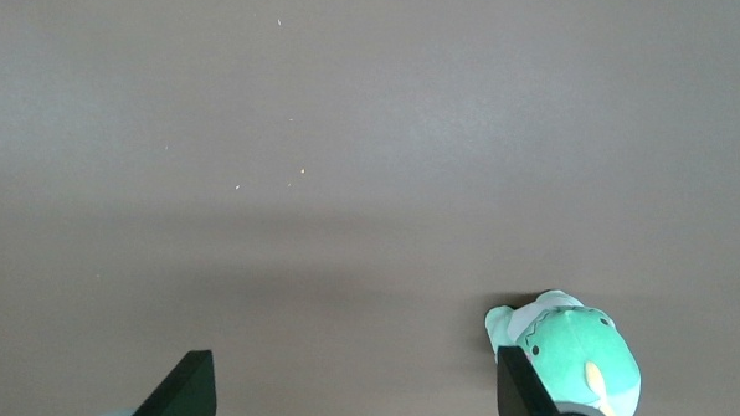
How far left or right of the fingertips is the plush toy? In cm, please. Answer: Estimate: 17.8 centimeters to the right.
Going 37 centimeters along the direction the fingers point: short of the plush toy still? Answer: no
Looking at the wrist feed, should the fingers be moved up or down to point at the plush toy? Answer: Down, toward the plush toy.
